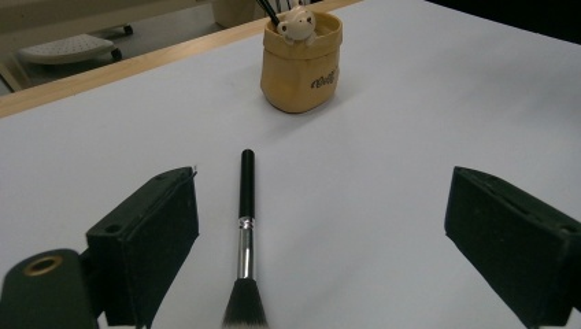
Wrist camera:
**Question:** Compare the depth of the brush seen at (244,241) and point (159,161); which is closer to the camera?
**Answer:** the brush seen at (244,241)

**Question:** What's the range from the camera to point (66,56)?
**Answer:** approx. 149.4 cm

**Question:** What distance separates the brush seen at (244,241) from point (335,144)?
**Answer:** approx. 13.0 cm

**Question:** Measure point (66,56) to point (400,115), straight line.
**Answer:** approx. 179.2 cm

**Question:** hey which is further back, point (304,44) or point (463,241)
**Answer:** point (304,44)

**Question:** How far is point (552,220) to point (304,44)?
**Answer:** approx. 23.5 cm

